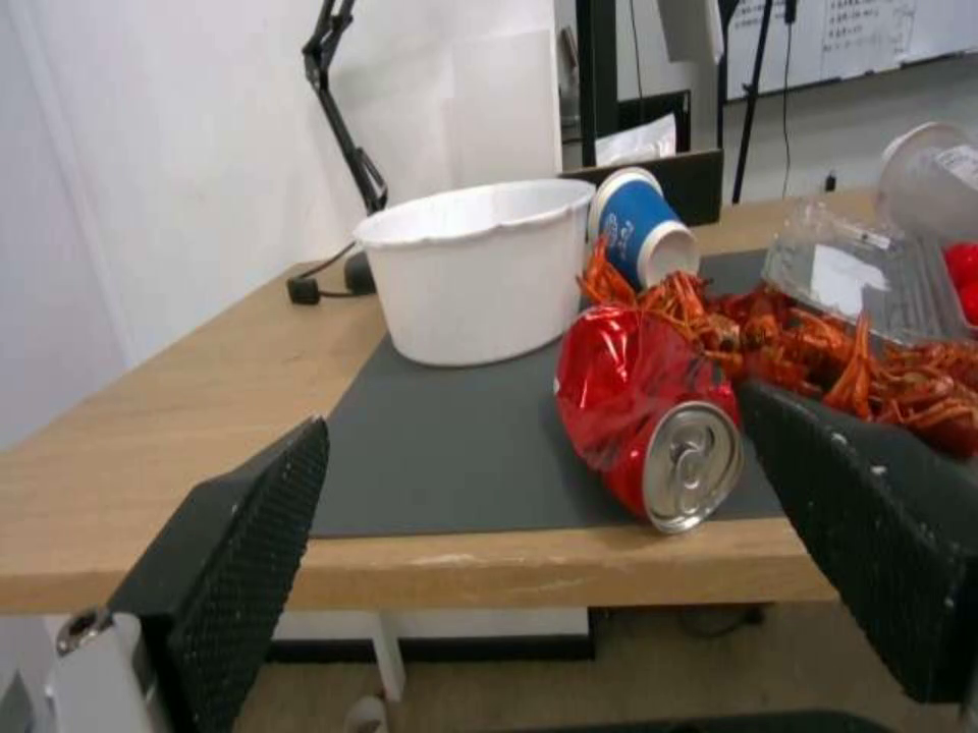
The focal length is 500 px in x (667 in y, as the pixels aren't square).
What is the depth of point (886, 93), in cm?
238.7
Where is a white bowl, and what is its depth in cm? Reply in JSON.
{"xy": [474, 266], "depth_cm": 38.1}
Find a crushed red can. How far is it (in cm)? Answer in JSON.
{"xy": [643, 446], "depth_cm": 22.3}
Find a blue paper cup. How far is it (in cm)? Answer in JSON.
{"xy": [650, 245], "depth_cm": 46.0}
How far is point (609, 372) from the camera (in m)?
0.299
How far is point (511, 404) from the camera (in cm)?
36.2
